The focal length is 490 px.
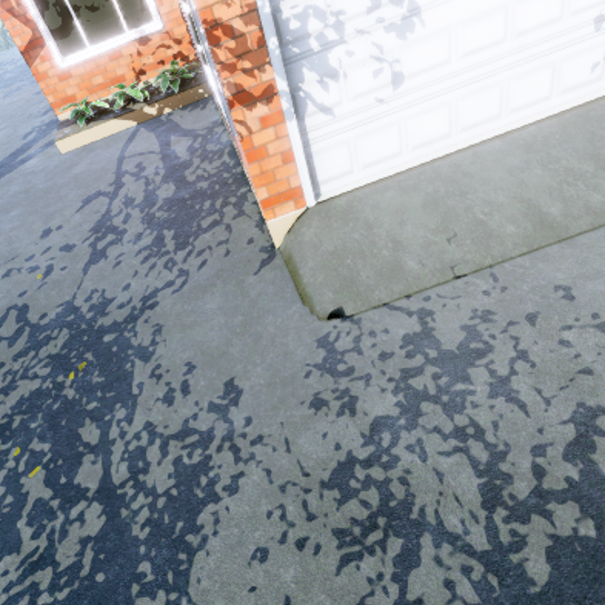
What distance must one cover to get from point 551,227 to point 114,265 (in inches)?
177

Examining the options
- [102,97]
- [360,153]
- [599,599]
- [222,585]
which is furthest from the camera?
[102,97]

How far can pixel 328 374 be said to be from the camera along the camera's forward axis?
12.6 feet

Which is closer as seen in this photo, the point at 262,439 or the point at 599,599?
the point at 599,599

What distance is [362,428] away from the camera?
136 inches

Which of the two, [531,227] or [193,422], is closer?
[193,422]

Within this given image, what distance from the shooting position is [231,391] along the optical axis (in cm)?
393

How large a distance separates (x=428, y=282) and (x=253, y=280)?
166 cm

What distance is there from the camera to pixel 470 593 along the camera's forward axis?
262 centimetres

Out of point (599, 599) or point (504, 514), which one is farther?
point (504, 514)

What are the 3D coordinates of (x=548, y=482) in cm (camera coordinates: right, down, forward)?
(141, 106, 296)

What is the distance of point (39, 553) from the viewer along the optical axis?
10.6 ft

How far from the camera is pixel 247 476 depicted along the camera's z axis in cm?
336

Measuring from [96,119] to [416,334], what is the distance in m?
7.58

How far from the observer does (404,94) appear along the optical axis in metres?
4.67

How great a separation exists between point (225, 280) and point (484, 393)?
8.76 feet

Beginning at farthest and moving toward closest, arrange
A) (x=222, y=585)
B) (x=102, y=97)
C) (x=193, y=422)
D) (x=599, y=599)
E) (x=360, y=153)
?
(x=102, y=97), (x=360, y=153), (x=193, y=422), (x=222, y=585), (x=599, y=599)

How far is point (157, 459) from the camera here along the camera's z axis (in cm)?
361

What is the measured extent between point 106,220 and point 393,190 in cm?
386

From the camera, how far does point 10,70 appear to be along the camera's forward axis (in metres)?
15.0

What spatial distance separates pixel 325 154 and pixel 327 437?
8.89ft

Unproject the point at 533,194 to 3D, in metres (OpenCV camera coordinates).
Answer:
(2.00, -0.93, 4.61)

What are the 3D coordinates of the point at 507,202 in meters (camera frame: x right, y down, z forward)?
(1.78, -0.86, 4.61)
